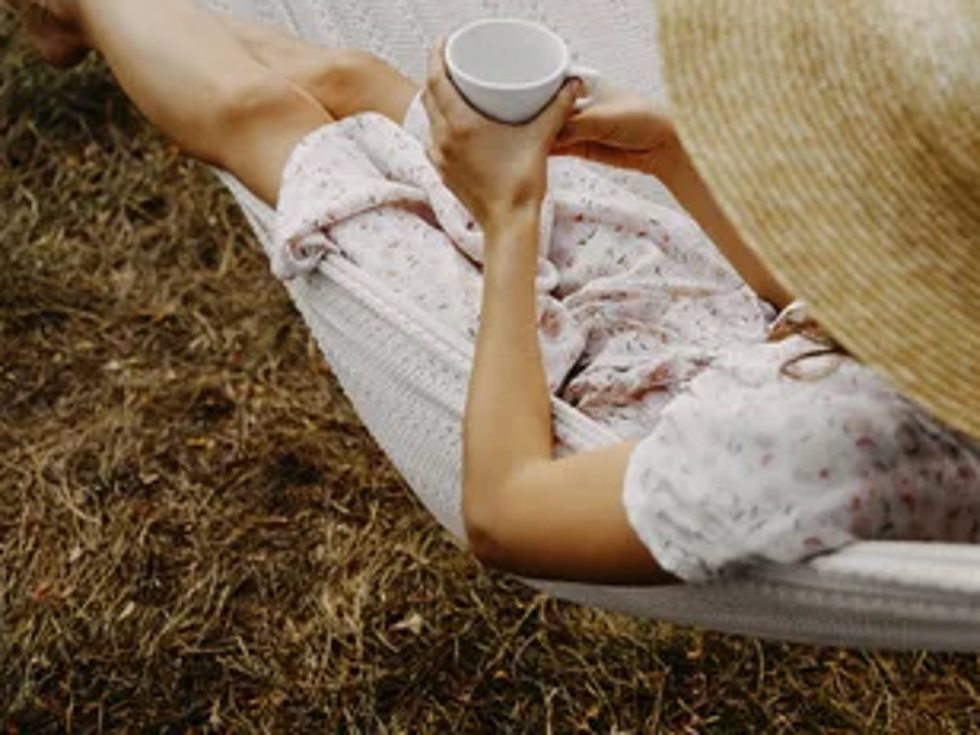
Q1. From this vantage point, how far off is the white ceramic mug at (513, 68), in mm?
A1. It's 1456 millimeters away.

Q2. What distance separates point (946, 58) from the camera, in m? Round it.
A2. Estimated at 1.17 meters.

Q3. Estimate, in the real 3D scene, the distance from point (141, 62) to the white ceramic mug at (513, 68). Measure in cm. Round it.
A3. It comes to 45 centimeters.

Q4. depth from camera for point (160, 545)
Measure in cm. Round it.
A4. 185 centimeters from the camera.

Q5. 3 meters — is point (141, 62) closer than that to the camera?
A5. yep

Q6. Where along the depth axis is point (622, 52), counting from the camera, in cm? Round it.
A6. 179 centimeters, roughly.

